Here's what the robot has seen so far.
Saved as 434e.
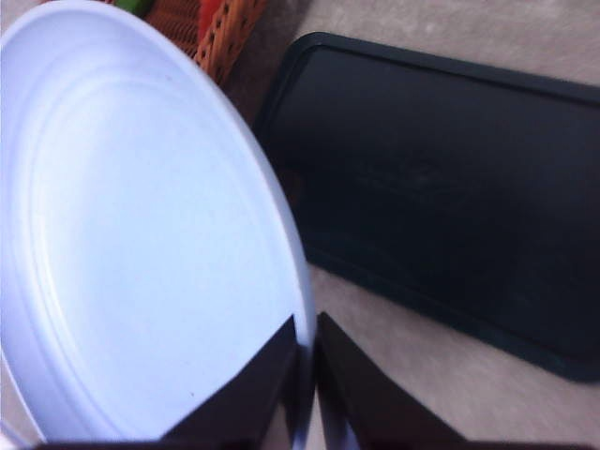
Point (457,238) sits 26.4 centimeters from the camera.
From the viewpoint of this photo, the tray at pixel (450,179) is 27.5 centimeters away.
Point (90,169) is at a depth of 18.1 centimeters.
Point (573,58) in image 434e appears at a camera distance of 27.2 centimeters.
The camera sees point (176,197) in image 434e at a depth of 15.4 centimeters.
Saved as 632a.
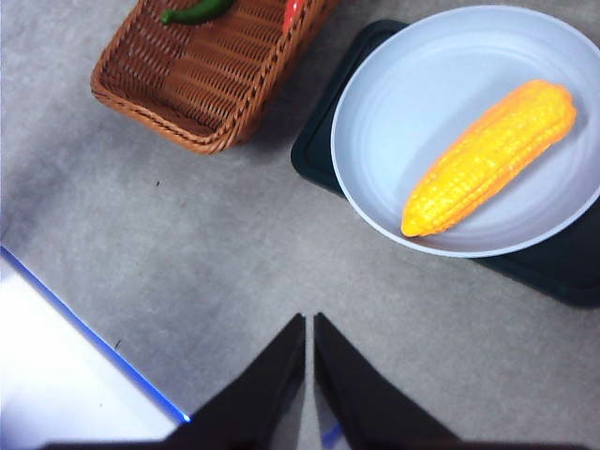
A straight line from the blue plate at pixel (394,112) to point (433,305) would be 16.2 centimeters long.
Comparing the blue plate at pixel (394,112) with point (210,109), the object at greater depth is point (210,109).
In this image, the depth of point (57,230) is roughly 46.1 centimeters.
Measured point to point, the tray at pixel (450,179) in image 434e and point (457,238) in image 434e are 3.9 centimeters apart.
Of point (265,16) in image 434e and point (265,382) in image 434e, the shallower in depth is point (265,382) in image 434e.
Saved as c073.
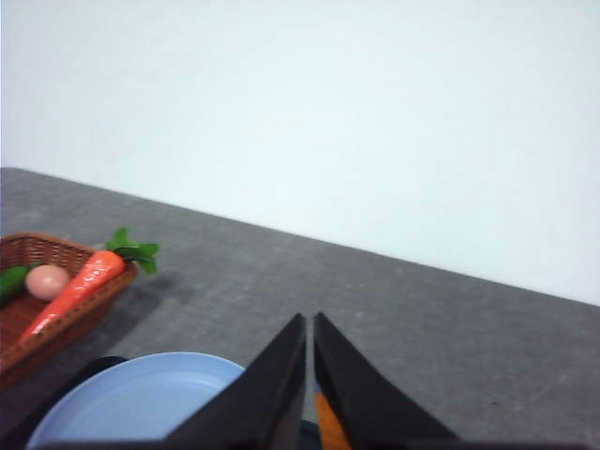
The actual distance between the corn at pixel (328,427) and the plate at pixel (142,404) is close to 37.9 centimeters.
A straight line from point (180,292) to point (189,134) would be 34.8 centimeters long.
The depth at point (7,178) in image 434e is 20.2 centimeters.
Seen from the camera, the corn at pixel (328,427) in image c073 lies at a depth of 9.0 centimeters.
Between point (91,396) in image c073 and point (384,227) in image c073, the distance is 52.4 centimeters.
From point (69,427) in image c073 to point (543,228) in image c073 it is 68.2 centimeters.
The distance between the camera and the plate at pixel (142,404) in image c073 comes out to 40.7 centimeters.
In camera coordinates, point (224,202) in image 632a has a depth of 39.7 centimeters.
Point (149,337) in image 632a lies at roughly 38.0 centimeters from the camera.
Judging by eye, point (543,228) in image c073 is 67.9 centimeters from the camera.
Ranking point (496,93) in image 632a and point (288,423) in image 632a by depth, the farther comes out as point (496,93) in image 632a.
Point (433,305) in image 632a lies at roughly 30.8 centimeters from the camera.
